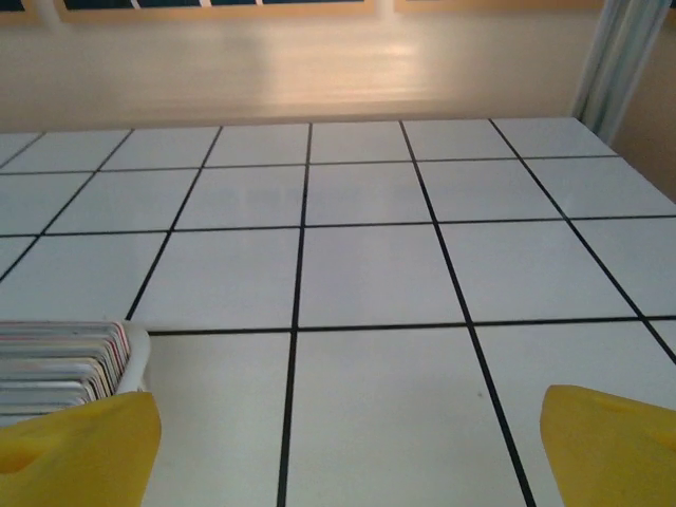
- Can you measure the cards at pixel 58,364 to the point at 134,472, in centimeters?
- approximately 9.2 cm
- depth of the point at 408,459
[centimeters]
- approximately 17.9 cm
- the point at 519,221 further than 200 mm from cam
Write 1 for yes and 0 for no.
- 1
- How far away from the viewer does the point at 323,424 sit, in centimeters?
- approximately 19.3 cm
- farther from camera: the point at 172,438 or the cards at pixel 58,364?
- the point at 172,438
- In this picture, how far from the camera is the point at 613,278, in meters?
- approximately 0.265 m
